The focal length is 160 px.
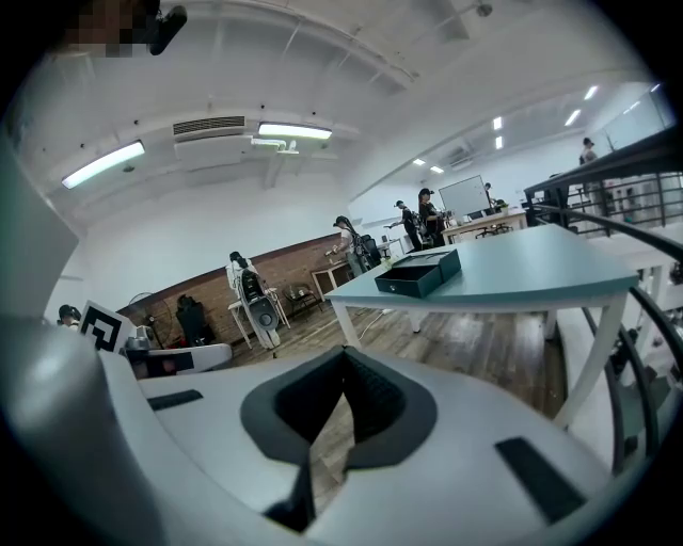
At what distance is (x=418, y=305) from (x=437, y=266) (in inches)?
5.58

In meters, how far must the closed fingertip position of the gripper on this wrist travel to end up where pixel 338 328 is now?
2.048

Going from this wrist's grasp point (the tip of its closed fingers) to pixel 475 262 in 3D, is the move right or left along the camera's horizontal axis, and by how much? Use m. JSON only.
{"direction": "right", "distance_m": 0.521}

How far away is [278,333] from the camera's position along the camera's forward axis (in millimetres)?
2492

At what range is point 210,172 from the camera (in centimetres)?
215.0

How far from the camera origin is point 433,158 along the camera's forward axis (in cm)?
449.8

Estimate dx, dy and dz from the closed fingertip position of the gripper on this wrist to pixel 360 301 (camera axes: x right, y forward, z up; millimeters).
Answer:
(82, 604, -87)

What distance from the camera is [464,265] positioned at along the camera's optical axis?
55.2cm

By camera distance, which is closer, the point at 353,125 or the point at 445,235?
the point at 445,235

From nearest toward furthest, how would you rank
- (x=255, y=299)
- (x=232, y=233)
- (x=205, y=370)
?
(x=205, y=370) < (x=255, y=299) < (x=232, y=233)

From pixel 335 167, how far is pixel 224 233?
3129 mm

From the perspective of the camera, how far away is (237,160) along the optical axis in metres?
1.823

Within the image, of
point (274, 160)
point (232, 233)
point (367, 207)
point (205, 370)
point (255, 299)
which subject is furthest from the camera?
point (367, 207)

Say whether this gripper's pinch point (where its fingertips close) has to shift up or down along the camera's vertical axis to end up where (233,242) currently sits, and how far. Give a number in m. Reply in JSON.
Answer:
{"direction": "up", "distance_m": 0.559}

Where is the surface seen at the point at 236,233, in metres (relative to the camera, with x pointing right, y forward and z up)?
(-1.987, 2.646, 0.691)

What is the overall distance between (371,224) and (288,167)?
103.62 inches

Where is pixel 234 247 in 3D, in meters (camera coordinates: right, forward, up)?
(-1.994, 2.615, 0.406)

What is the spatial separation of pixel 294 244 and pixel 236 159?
188.7 centimetres

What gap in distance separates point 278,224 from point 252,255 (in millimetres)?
813

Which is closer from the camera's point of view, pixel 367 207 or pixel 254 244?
pixel 254 244

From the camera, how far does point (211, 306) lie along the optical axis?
7.668 feet

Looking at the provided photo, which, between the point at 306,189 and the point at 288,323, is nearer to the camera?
the point at 288,323

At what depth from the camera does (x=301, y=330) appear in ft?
7.679

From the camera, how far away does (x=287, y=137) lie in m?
2.026

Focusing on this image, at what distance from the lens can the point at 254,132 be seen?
1.685 metres

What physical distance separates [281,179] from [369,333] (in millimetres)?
3507

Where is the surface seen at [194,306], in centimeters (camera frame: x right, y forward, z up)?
(-226.3, 191.6, -55.8)
